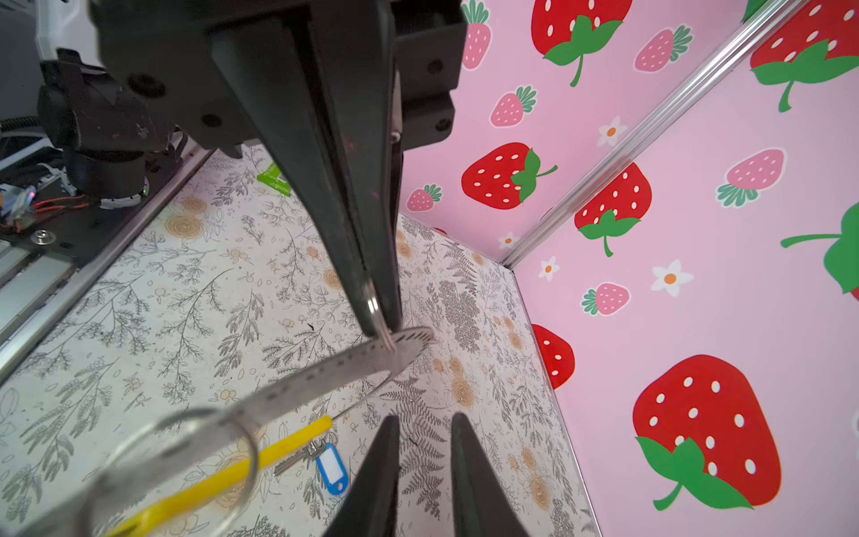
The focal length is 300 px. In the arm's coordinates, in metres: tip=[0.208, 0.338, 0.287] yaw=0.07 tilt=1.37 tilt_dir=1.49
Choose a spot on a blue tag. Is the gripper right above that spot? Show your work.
Blue tag: pixel (332, 464)
Spot straight below the gripper: below the picture
Offset right in the picture ≈ 0.075 m
Offset up in the picture ≈ 0.070 m
Picture right, in the arm's axes = (cos(yaw), sin(yaw)) = (cos(0.07), sin(0.07)) = (0.998, 0.070)
Picture up, in the arm's axes = (-sin(yaw), cos(yaw)) = (-0.070, 0.998)
Move = offset right × picture right + offset up × picture up = 0.075 × (0.998, 0.070) + 0.070 × (-0.070, 0.998) = (0.070, 0.075) m
Goal = tip + move = (0.208, 0.338) + (0.070, 0.075) = (0.278, 0.413) m
Length of the move = √(0.070² + 0.075²) = 0.103 m
Lined up (within 0.02 m)? 0.103 ≥ 0.02, so no
